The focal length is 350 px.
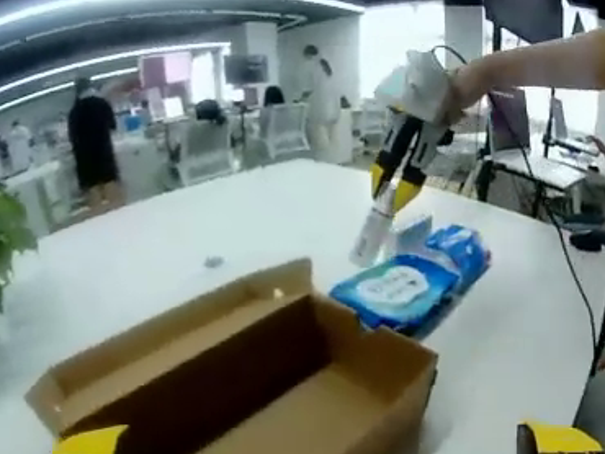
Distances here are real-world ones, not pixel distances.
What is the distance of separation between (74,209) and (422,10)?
5.316 metres

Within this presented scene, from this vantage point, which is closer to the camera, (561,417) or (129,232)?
(561,417)

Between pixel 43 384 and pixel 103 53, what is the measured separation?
20.586ft

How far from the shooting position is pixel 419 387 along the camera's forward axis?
242 mm

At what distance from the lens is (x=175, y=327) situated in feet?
1.348

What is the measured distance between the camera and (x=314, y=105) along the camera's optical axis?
11.908 ft

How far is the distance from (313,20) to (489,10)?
6.149m

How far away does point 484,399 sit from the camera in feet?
0.974

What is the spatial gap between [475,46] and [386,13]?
5.336ft

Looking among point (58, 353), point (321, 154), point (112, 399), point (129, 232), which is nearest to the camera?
point (112, 399)

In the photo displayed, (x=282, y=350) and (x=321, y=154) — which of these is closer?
(x=282, y=350)

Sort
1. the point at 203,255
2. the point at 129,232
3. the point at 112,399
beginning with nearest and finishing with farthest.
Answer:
the point at 112,399 → the point at 203,255 → the point at 129,232

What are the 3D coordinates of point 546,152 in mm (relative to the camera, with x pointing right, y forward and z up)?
(1352, 1569, 477)

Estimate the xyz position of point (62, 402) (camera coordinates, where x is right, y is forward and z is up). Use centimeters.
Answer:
(-26.5, 27.0, -17.4)

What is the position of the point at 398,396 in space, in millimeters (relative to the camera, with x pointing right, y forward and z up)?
(92, 297, -162)

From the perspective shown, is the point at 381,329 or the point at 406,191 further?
the point at 406,191

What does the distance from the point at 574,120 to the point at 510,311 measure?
4.441 meters

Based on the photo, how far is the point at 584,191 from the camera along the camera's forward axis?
167.3 cm

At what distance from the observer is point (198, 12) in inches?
182.19

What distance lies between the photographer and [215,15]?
4994mm

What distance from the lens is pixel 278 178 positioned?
1.146 metres

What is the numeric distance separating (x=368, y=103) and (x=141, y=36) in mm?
4053

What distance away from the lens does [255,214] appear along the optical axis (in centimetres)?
83.7
